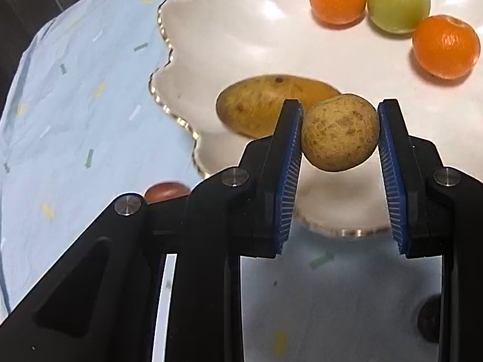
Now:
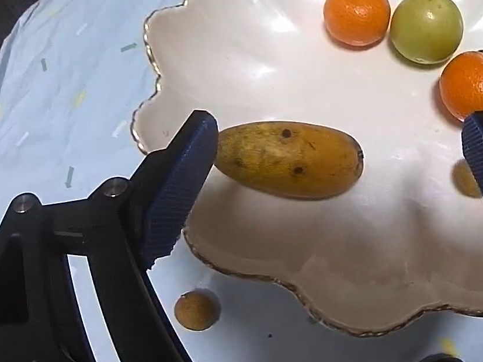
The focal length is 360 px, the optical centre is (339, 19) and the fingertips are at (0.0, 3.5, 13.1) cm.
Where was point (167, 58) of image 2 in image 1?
[179, 37]
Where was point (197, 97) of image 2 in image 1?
[207, 72]
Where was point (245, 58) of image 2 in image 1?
[245, 42]
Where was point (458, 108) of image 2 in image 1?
[429, 62]
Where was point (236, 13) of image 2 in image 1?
[236, 5]
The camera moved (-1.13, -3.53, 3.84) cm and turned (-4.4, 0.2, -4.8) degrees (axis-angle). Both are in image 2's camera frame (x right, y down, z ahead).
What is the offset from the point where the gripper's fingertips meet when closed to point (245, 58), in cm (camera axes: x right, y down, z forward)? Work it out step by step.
In image 1: (245, 42)
Lens distortion: small
Corrected for the turn = (245, 42) rotated by (4.4, -0.2, 4.8) degrees = (243, 6)
Shift in y = 6 - 58 = -52 px
Pixels from centre = 6 - 19 = -13 px
Depth = (focal length * move down - pixels from centre * move ahead) / shift = (360 * (-3.53) - (-13) * 3.84) / (-52) = (-1270.8 - (-49.92)) / (-52) = -1220.88 / (-52) = 23.5 cm
Right of the camera: about -6.3 cm
Down from the camera: about 2.6 cm
From the fingertips = (right, down, depth) - fingertips = (-6.3, 2.6, 23.5) - (0.0, 3.5, 13.1) = (-6.3, -0.9, 10.4) cm
Between the fingers? no
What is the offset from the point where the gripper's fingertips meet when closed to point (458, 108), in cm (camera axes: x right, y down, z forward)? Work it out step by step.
In image 1: (429, 62)
Lens distortion: small
Corrected for the turn = (429, 62) rotated by (4.4, -0.2, 4.8) degrees = (424, 41)
Shift in y = 41 - 108 = -67 px
Pixels from centre = 41 - 19 = 22 px
Depth = (focal length * move down - pixels from centre * move ahead) / shift = (360 * (-3.53) - 22 * 3.84) / (-67) = (-1270.8 - 84.48) / (-67) = -1355.28 / (-67) = 20.2 cm
Right of the camera: about 7.1 cm
Down from the camera: about 5.3 cm
From the fingertips = (right, down, depth) - fingertips = (7.1, 5.3, 20.2) - (0.0, 3.5, 13.1) = (7.1, 1.8, 7.1) cm
Between the fingers? no
